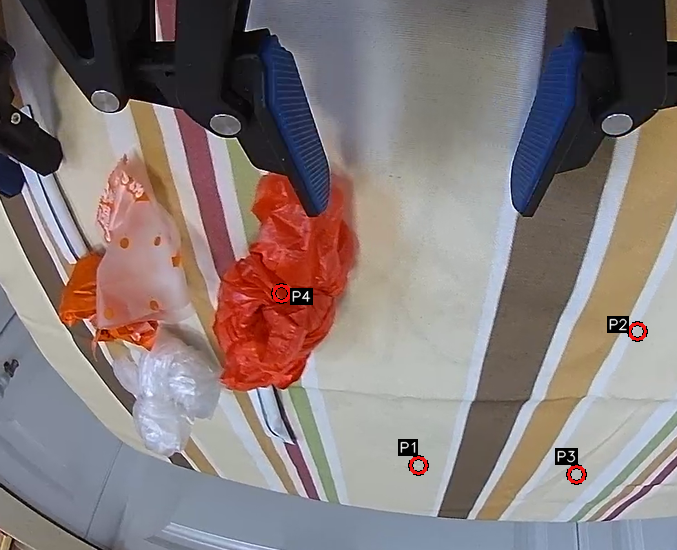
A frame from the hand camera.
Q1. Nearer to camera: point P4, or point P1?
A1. point P4

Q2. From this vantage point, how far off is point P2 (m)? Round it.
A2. 0.16

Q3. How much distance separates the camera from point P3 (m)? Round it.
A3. 0.26

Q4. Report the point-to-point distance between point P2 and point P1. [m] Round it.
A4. 0.19

